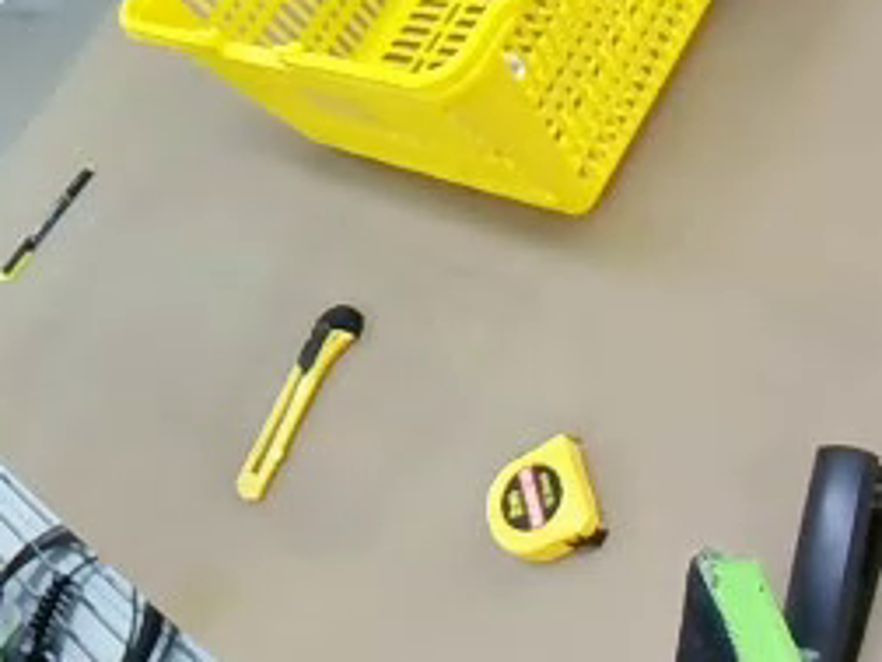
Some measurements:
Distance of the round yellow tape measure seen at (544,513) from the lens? about 66.1 cm
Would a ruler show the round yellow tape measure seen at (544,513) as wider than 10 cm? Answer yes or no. no
